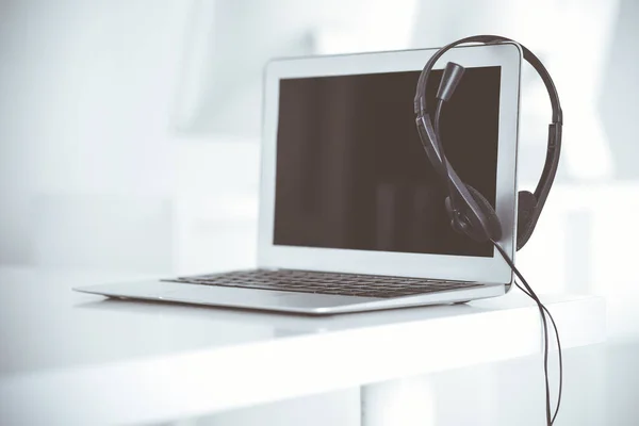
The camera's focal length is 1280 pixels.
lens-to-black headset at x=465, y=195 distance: 111.6 cm
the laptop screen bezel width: 26.7 cm
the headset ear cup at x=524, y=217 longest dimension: 5.2 cm
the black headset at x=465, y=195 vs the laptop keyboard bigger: the laptop keyboard
